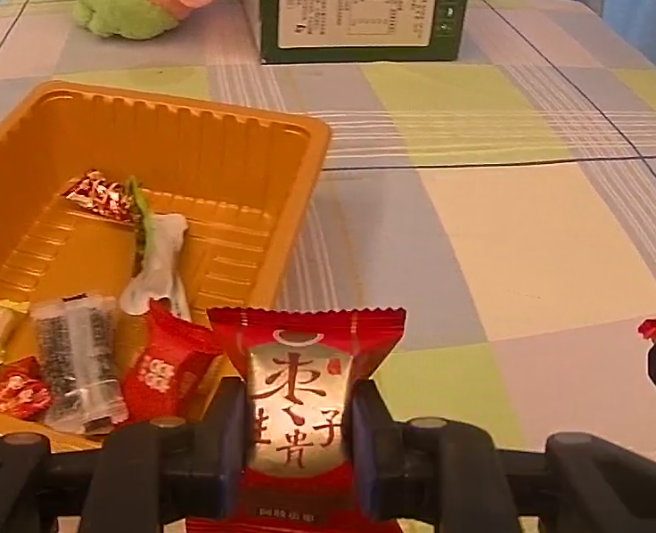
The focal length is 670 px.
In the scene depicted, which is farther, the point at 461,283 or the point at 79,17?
the point at 79,17

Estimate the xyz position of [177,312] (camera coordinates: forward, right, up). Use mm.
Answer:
(361, -83, -26)

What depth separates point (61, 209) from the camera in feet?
1.428

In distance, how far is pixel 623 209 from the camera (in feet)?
1.619

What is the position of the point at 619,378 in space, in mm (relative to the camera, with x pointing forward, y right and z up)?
(370, 176, -69)

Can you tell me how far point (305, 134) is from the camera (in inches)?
16.65

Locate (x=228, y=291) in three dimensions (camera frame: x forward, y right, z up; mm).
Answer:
(399, -60, -15)

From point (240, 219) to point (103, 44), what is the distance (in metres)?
0.315

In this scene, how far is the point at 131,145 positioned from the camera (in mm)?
444

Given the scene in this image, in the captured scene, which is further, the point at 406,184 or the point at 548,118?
the point at 548,118

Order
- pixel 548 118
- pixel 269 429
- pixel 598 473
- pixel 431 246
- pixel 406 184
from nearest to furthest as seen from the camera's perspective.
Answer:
1. pixel 598 473
2. pixel 269 429
3. pixel 431 246
4. pixel 406 184
5. pixel 548 118

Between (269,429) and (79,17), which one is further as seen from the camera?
(79,17)

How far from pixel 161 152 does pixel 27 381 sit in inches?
7.76

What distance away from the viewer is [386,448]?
10.6 centimetres

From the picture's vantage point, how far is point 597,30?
77.8cm

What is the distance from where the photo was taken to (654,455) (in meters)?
0.331

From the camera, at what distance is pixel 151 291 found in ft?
1.173

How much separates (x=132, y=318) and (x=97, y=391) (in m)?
0.061

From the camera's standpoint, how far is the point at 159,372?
305mm

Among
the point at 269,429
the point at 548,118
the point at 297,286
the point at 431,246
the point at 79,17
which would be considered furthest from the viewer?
the point at 79,17

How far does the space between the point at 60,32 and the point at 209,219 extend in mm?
364

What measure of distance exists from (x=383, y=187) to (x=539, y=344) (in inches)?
6.72

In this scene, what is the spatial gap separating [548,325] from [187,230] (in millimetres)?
242
